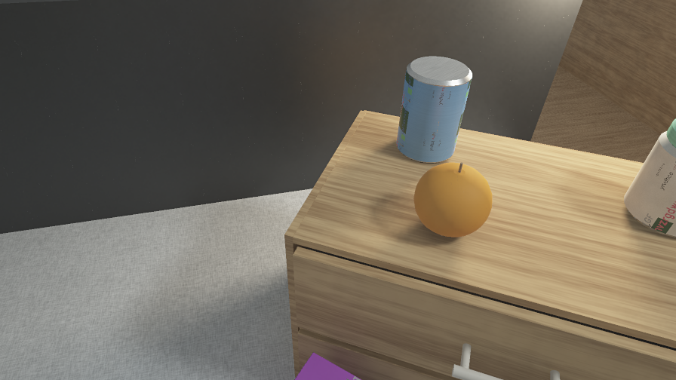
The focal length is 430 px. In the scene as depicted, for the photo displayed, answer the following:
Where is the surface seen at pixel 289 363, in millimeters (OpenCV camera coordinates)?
(-71, 255, 629)

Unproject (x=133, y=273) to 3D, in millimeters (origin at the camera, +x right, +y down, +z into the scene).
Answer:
(-356, 146, 750)

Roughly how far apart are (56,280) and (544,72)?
1015 mm

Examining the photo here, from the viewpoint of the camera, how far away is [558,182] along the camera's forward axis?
1.669ft

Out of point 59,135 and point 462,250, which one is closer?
point 462,250

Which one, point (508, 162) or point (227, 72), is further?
point (227, 72)

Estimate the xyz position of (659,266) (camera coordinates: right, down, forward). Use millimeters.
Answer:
(307, 73, 411)

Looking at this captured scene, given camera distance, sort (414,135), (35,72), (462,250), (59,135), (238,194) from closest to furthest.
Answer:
(462,250) → (414,135) → (35,72) → (59,135) → (238,194)

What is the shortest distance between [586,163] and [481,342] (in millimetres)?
280

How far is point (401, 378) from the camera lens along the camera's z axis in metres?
0.499

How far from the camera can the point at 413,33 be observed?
773 millimetres

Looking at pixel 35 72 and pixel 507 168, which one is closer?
pixel 507 168

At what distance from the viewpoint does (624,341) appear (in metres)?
0.360

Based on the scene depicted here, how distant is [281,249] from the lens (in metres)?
0.802

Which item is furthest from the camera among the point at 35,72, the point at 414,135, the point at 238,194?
the point at 238,194

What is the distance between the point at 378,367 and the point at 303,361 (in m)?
0.105

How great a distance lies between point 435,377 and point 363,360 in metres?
0.084

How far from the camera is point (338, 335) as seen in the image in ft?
1.603

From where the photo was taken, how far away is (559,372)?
0.402 metres

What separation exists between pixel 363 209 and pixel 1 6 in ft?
1.892

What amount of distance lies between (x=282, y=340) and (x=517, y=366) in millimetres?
359

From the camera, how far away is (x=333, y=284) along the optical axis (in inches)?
17.07

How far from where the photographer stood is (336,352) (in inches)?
20.15
